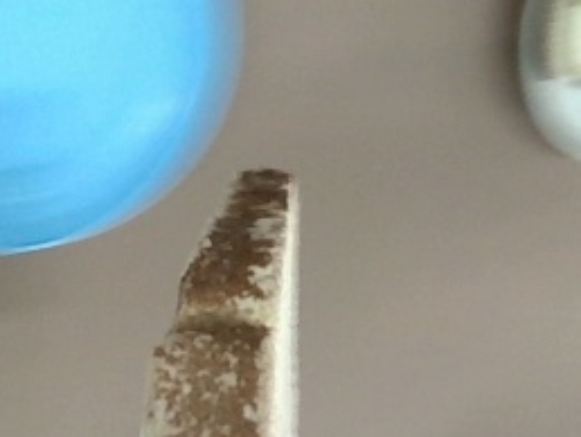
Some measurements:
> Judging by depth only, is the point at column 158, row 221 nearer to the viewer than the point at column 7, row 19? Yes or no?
No
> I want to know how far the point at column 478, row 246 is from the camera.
58.7 centimeters
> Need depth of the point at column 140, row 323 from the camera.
50.6 centimeters
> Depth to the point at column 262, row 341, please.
13.9 centimeters
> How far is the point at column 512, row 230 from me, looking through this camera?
59.3 centimeters
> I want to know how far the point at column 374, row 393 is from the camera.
61.3 centimeters
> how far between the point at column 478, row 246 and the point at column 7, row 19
33.7 centimeters
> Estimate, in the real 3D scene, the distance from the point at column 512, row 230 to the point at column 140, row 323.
25.8 centimeters
